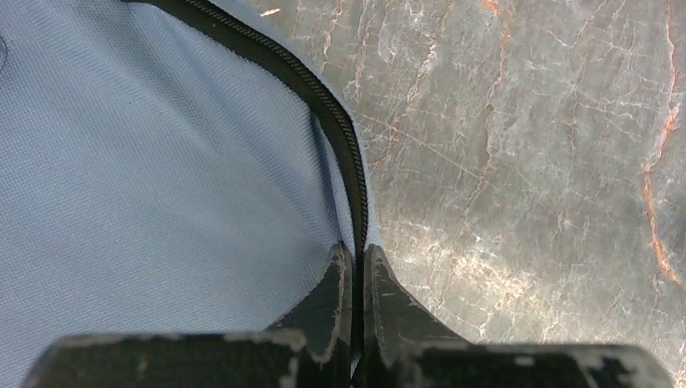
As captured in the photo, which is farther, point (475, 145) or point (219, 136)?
point (475, 145)

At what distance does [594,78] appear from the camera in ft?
0.912

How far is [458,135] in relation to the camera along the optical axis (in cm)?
26.4

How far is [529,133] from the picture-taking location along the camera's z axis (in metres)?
0.270

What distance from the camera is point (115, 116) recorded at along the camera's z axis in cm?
17.4

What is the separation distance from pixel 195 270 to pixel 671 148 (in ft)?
1.011

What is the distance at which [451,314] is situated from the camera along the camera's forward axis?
0.256 meters

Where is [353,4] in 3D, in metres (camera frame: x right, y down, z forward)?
(0.007, -0.114, 0.262)

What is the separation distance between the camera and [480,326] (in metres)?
0.258

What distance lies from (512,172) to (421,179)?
60 mm

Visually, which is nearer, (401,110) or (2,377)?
(2,377)

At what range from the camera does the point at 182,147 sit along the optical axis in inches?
7.04

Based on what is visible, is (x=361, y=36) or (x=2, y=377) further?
(x=361, y=36)

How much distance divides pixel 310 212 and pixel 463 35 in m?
0.164

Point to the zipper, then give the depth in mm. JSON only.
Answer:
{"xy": [336, 130], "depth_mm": 167}

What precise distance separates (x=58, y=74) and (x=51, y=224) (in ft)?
0.187

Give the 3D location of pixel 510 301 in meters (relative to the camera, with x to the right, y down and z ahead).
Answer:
(0.104, 0.066, 0.261)

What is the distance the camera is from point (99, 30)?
0.550 ft
